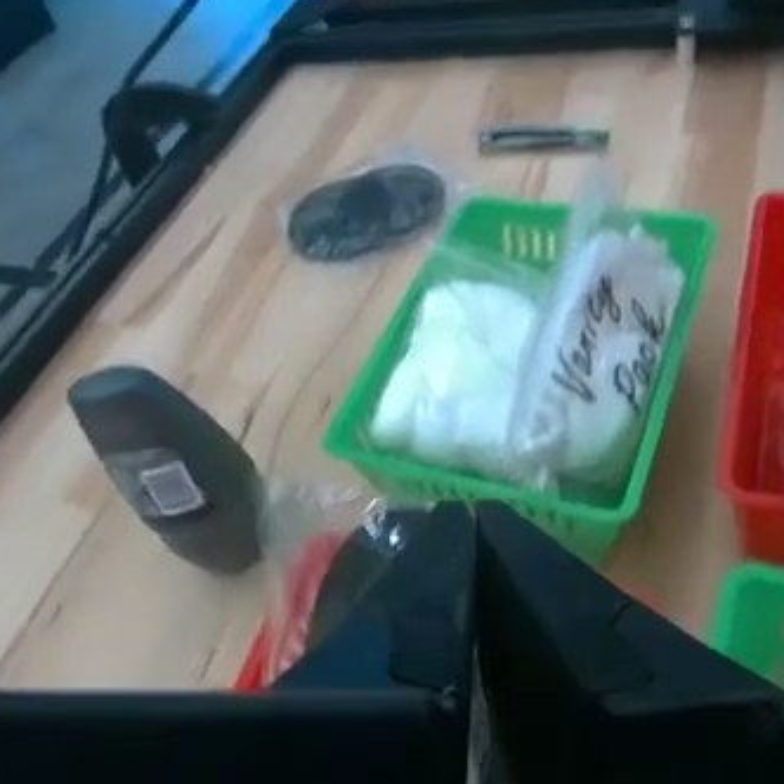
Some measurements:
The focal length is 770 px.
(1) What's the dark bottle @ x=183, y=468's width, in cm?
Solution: 4.2cm wide.
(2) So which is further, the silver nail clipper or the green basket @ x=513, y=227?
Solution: I'd go with the silver nail clipper.
